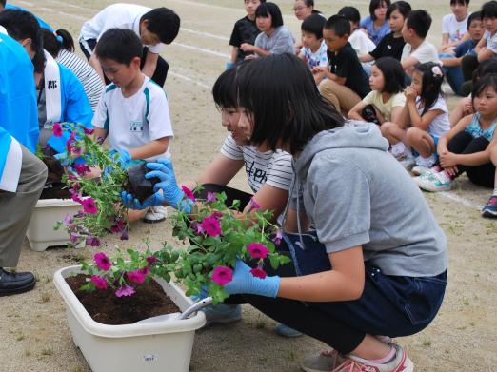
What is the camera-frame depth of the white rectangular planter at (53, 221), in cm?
403.9
